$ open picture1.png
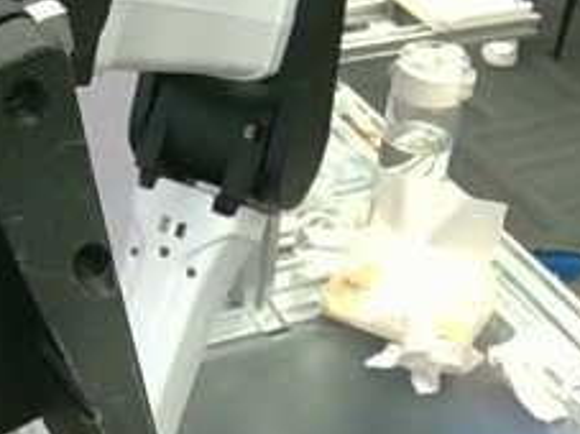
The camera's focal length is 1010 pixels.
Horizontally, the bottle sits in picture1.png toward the right.
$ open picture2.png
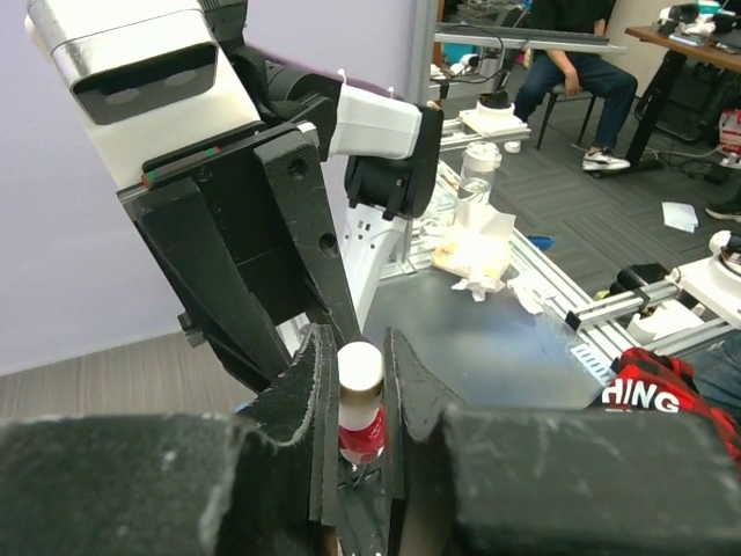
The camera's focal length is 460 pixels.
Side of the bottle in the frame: right.
